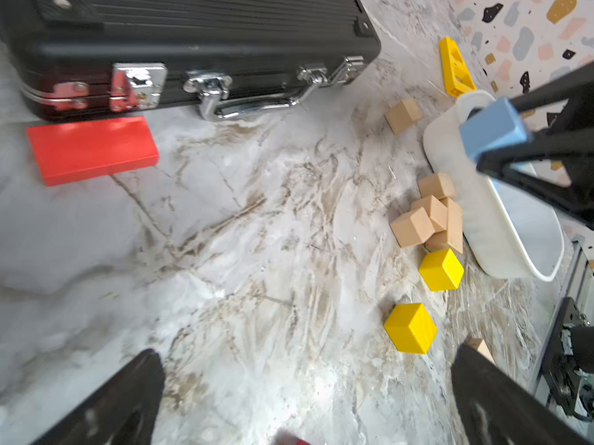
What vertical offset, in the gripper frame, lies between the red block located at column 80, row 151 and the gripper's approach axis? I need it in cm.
3.4 up
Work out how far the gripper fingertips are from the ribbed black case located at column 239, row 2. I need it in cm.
22.2
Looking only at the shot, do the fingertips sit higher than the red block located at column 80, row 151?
no
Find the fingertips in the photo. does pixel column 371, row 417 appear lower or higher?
lower
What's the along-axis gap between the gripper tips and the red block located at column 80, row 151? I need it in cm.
10.0
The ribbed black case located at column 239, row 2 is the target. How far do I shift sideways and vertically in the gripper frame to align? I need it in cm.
5.0 left, then 11.1 up
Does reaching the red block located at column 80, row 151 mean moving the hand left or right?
left
